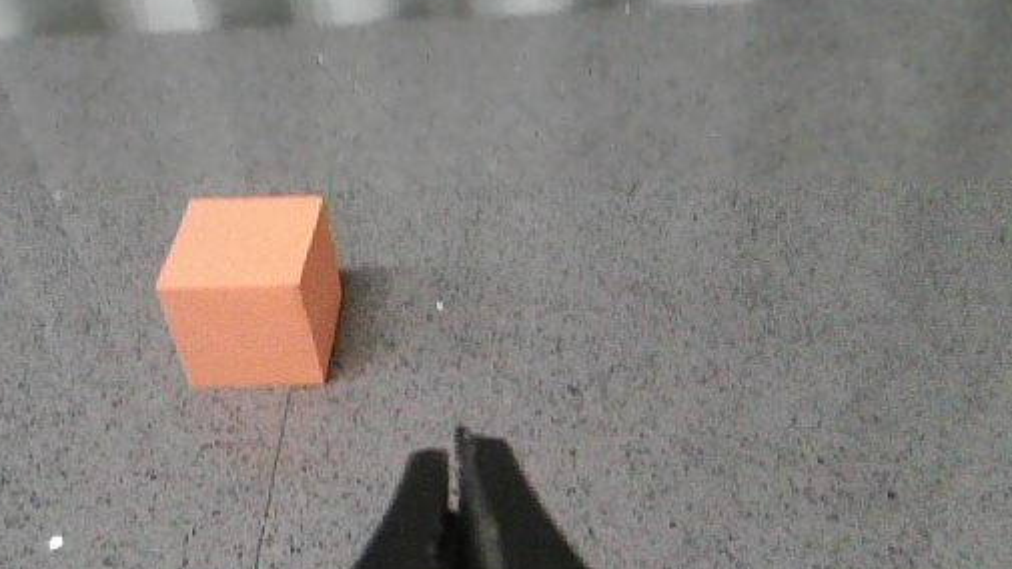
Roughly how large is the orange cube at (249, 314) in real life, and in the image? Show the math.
Actual size ≈ 8.2 cm
Edges: (246, 199), (252, 385)
Size in pixels = √((252 - 246)² + (385 - 199)²) = 186 px
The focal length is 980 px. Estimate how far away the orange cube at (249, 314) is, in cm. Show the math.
Depth = focal length × actual size / size in pixels = 980 × 8.2 / 186 = 43.2 cm
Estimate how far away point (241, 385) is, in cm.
43.7
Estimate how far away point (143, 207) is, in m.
0.544
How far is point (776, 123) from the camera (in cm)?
56.8
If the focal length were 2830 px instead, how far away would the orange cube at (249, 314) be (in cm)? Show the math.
Depth = focal length × actual size / size in pixels = 2830 × 8.2 / 186 = 124.8 cm
